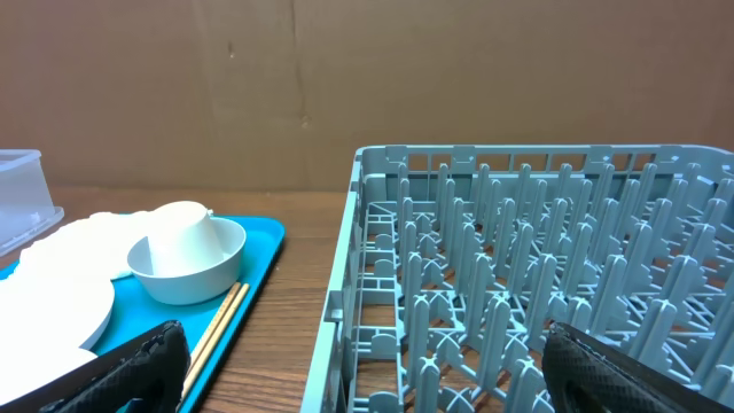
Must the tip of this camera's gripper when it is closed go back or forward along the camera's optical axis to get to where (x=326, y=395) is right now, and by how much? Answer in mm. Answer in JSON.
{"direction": "forward", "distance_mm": 80}

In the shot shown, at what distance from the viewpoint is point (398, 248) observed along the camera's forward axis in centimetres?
46.1

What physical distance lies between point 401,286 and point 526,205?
8.47 inches

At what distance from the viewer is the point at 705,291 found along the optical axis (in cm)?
36.7

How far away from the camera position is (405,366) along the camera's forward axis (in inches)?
11.73

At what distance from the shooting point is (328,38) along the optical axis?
0.539 metres

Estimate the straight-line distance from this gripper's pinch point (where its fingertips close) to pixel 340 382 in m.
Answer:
0.143

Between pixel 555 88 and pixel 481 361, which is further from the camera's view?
pixel 555 88

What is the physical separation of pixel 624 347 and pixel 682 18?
0.456 metres

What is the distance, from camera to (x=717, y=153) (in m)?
0.455

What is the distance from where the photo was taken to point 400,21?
52.0cm

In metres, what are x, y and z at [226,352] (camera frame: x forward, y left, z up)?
(0.328, 0.122, -0.131)

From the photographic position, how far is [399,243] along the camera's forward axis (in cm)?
46.8

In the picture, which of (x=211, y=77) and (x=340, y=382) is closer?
(x=340, y=382)

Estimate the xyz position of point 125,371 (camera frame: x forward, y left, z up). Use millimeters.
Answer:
(72, 46, -32)

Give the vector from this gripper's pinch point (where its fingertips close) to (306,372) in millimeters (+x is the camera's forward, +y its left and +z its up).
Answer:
(213, 47, -104)

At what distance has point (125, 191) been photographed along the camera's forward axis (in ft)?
2.193

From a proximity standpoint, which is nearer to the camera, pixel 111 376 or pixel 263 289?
pixel 111 376

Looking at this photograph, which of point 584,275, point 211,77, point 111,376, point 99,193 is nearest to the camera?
point 111,376

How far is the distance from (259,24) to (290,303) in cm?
40.2

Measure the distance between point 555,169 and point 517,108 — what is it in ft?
0.348

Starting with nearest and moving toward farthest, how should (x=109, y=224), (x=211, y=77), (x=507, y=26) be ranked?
(x=109, y=224), (x=507, y=26), (x=211, y=77)

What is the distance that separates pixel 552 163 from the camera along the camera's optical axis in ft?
1.747

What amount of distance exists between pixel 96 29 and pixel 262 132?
28.8cm

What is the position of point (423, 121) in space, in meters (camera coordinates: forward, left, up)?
(0.579, -0.093, 0.131)

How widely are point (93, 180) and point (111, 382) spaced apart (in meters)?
0.782

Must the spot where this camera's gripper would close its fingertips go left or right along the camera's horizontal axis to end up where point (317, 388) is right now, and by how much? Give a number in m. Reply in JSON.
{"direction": "left", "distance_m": 0.021}
